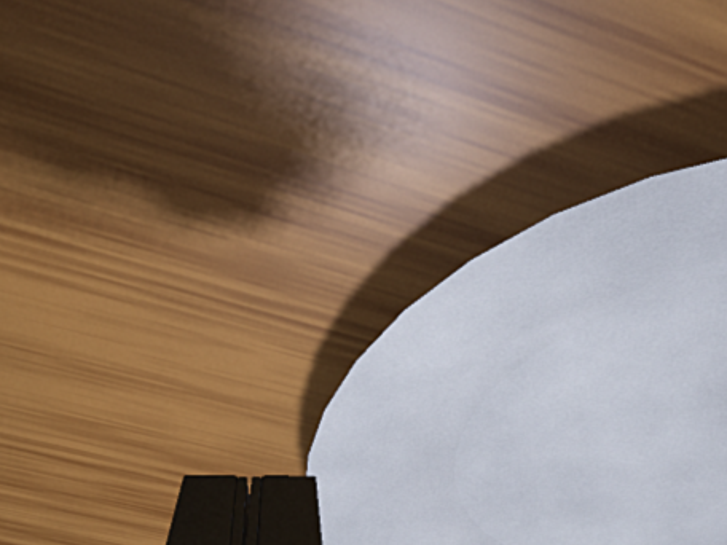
### Tell which is farther away: the point at [402, 40] or the plate at [628, 426].
the plate at [628, 426]

### Guess how far the point at [225, 249] is from the lens.
16.7 cm

### Which one is less deep in the scene, the point at [622, 510] or the point at [56, 136]?
the point at [56, 136]

